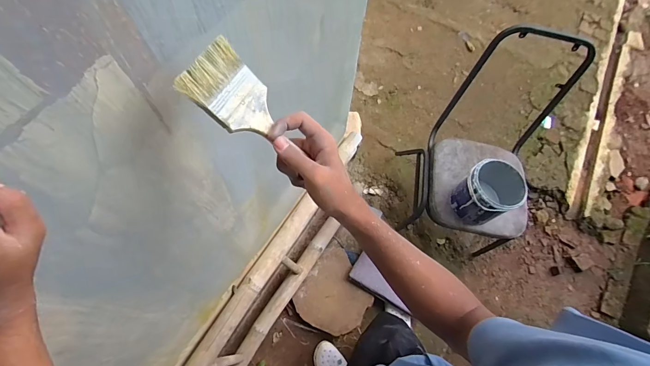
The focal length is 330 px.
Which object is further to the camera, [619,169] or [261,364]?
[619,169]

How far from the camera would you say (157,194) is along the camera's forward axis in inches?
18.30

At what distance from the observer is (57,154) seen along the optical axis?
1.006 ft

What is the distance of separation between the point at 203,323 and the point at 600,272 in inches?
72.91

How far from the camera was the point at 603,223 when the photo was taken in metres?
1.746

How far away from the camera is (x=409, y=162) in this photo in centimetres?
182.5

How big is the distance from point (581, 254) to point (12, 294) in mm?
2128

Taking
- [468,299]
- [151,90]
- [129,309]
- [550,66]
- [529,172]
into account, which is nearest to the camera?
[151,90]

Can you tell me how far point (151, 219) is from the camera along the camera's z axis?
1.584ft

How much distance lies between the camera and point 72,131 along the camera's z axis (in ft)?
1.011

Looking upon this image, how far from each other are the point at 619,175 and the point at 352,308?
68.11 inches

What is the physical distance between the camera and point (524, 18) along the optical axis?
228.9 cm

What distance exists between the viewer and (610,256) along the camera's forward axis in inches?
65.72

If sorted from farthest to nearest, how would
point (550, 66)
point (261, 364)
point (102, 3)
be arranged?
point (550, 66)
point (261, 364)
point (102, 3)

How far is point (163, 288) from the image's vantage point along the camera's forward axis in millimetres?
630

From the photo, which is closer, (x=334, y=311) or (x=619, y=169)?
(x=334, y=311)

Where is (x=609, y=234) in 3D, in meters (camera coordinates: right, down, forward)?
(1.481, 0.268, 1.729)

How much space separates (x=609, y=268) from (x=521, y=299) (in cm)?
48.7

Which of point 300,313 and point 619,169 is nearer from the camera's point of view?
point 300,313

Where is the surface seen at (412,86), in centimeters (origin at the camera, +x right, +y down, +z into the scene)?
(53.7, -58.7, 202.5)

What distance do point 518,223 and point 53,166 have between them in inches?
54.85

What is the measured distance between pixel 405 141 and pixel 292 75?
1364mm

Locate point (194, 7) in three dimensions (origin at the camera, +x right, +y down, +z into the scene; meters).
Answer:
(-0.141, -0.190, 0.359)
